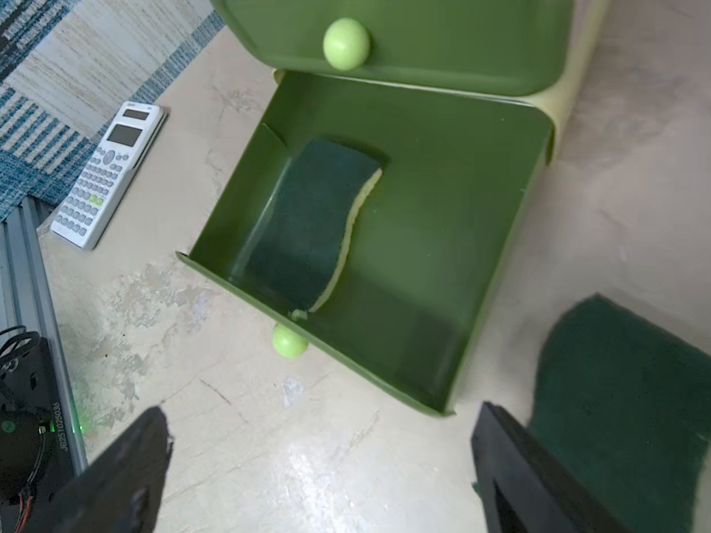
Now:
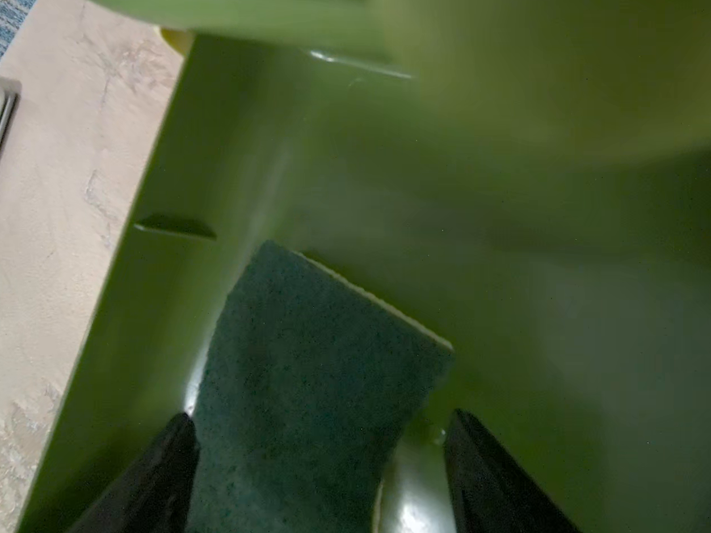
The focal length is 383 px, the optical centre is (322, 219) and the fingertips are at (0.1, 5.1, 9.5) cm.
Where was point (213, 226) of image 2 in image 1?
[286, 140]
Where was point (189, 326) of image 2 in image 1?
[270, 181]
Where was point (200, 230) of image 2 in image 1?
[283, 139]
